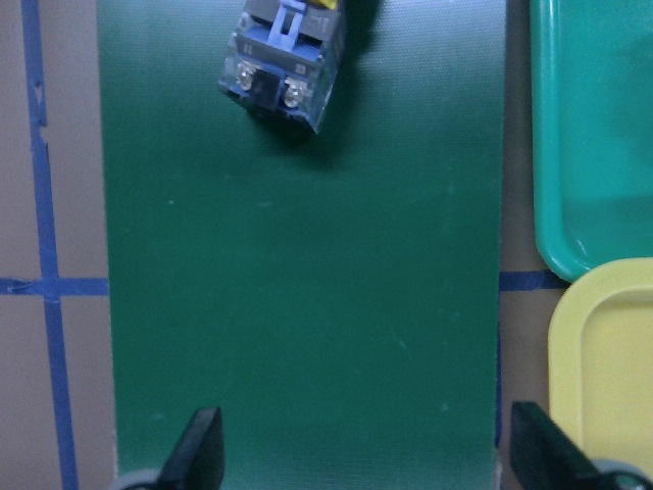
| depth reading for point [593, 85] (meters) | 0.227 |
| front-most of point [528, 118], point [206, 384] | point [206, 384] |
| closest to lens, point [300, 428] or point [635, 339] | point [300, 428] |
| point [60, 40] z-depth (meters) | 0.252 |
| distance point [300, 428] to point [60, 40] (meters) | 0.235 |
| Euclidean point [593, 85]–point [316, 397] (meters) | 0.195 |
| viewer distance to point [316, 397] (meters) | 0.182 |
